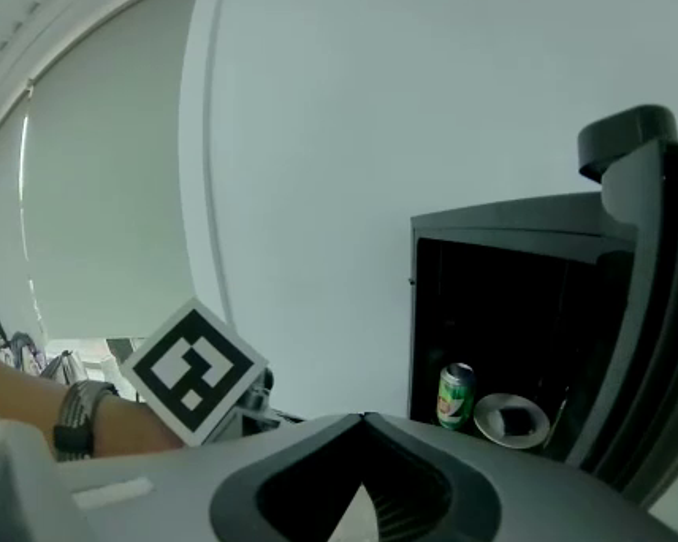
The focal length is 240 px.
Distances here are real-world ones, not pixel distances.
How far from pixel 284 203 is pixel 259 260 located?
0.191 metres

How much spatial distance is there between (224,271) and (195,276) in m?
0.104

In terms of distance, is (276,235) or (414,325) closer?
(414,325)

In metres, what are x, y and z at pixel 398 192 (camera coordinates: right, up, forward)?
(0.165, 0.226, 0.660)

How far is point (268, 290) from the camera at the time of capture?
753mm

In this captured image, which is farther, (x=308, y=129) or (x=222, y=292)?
(x=222, y=292)

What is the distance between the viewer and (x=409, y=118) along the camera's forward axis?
24.53 inches

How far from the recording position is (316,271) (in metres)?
0.724

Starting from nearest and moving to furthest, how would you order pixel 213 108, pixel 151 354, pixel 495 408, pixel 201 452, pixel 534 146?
pixel 201 452
pixel 151 354
pixel 495 408
pixel 534 146
pixel 213 108

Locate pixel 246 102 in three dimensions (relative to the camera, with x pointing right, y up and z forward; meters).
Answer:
(-0.296, 0.531, 0.670)

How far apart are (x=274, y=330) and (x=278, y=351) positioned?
0.077 metres

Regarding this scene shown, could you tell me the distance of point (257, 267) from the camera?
74.5cm

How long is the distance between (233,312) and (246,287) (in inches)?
4.19

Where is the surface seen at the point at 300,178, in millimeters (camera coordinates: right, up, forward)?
(-115, 270, 688)

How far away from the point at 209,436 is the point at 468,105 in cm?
88.4

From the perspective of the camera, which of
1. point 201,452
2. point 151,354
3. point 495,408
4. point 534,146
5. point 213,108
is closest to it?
point 201,452

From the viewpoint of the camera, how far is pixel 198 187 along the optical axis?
2.320ft

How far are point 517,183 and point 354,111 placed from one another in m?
0.528

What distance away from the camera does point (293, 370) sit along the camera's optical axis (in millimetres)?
790

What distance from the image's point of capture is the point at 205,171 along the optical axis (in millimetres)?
703

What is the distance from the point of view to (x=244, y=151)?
69.4cm

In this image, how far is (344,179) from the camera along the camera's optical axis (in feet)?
2.209
